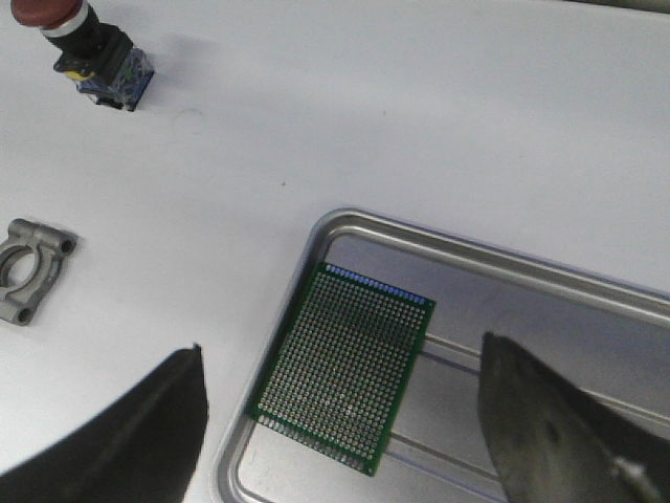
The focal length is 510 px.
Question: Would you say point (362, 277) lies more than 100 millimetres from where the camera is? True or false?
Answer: true

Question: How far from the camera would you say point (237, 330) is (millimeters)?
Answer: 246 millimetres

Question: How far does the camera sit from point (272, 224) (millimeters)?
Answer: 263 millimetres

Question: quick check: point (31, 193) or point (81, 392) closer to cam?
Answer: point (81, 392)

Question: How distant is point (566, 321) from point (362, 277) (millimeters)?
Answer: 89 millimetres

